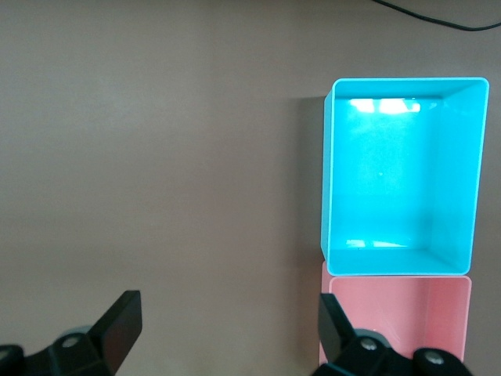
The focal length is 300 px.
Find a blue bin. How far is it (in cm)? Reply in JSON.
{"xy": [404, 137], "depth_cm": 57.5}
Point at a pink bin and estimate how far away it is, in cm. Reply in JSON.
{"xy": [418, 312], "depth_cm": 62.2}
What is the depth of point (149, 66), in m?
0.56
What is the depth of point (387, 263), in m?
0.54
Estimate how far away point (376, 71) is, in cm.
55.5
